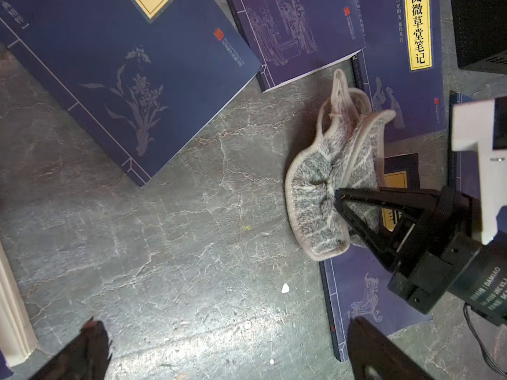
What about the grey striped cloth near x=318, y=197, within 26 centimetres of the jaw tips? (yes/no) yes
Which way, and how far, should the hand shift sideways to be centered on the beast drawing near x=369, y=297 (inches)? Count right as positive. +6.1
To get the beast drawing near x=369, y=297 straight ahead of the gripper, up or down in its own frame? down
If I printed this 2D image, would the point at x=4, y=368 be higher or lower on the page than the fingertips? lower
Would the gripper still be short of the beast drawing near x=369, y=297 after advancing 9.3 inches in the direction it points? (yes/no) no
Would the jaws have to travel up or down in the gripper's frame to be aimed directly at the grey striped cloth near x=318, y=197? down
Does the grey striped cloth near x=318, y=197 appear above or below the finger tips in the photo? above
